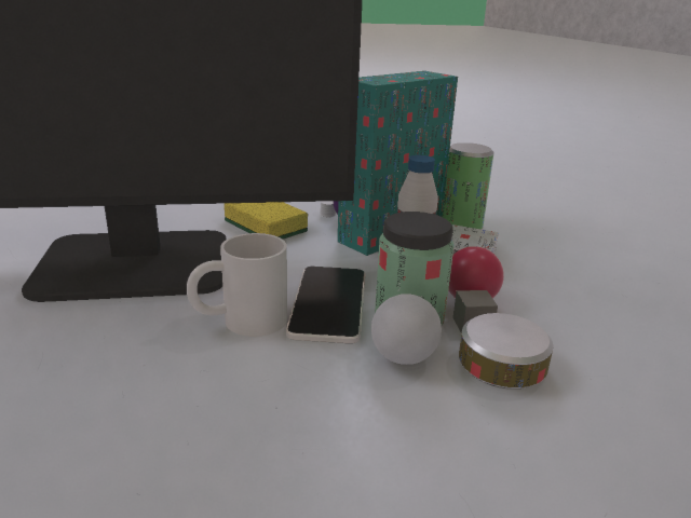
As for the phone at x=328, y=305 and the can at x=468, y=185, the farther away is the can.
The distance from the camera to the jar at x=416, y=258 is 56 centimetres.
The point at x=555, y=382 sits 54 centimetres from the camera.
